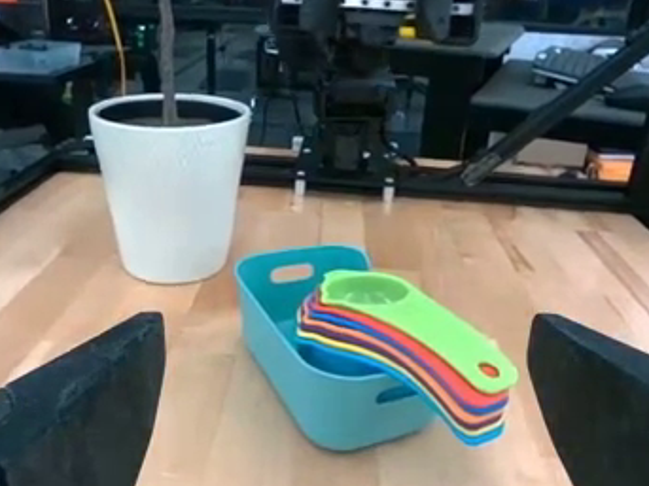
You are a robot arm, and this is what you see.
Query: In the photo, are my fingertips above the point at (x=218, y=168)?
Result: no
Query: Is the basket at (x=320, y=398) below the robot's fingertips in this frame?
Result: yes
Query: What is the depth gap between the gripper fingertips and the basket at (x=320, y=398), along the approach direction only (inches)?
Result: ~7.3 in
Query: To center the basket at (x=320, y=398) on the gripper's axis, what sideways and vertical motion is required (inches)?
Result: right: 0.3 in / down: 5.7 in
